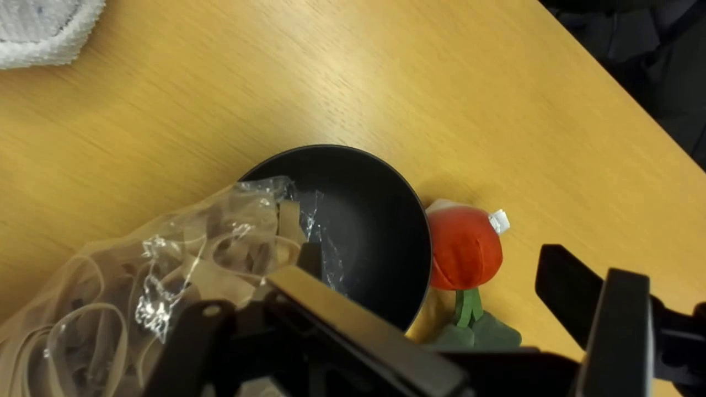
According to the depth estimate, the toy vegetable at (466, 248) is 329mm from the camera.
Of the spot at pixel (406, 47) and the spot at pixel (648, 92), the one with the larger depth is the spot at pixel (648, 92).
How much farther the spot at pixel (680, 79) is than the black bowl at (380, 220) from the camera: 406mm.
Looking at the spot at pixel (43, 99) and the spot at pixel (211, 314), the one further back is the spot at pixel (43, 99).
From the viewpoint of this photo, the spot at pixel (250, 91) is 315mm away.
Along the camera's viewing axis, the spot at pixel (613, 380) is 74mm out.
